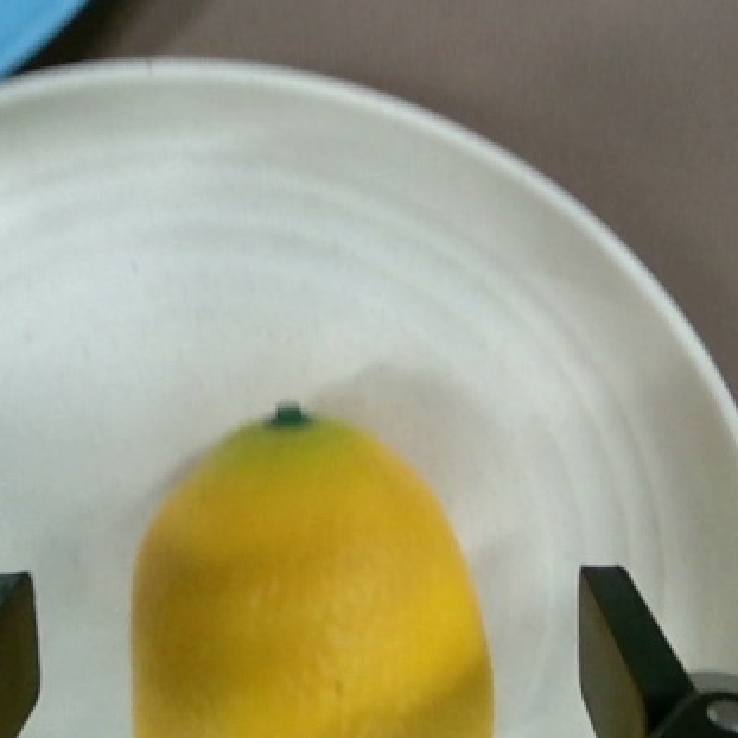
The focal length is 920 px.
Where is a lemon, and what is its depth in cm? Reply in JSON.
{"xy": [307, 627], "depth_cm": 14.1}
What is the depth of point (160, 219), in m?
0.18
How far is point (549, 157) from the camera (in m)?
0.19
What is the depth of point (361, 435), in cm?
17.2
